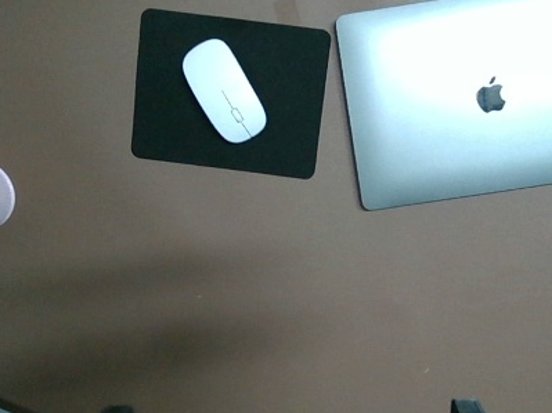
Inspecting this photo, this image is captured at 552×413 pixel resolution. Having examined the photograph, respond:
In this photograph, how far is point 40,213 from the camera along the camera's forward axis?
64.3 centimetres

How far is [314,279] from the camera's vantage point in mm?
615

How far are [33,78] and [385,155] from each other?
0.40 meters

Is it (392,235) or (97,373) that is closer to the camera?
(392,235)

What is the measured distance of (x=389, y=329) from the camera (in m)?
0.61

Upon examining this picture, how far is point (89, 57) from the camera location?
0.61m

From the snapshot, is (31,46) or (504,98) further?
(31,46)

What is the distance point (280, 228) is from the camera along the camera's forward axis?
0.61 meters

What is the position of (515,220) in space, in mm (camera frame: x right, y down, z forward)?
(268, 16, 577)

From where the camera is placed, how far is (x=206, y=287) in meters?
0.63

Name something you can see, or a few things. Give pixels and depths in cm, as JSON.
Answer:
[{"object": "silver-grey laptop", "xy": [487, 94], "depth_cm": 55.7}]

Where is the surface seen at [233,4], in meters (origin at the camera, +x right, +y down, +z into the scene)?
(-0.045, -0.216, 0.582)

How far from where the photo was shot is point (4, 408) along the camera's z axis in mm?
685

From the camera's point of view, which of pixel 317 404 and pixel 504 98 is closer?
pixel 504 98

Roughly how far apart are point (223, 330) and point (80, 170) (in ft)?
0.80

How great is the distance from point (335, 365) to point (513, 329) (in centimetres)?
21.2

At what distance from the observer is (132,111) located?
612 mm

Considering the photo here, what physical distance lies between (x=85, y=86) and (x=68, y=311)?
0.26m
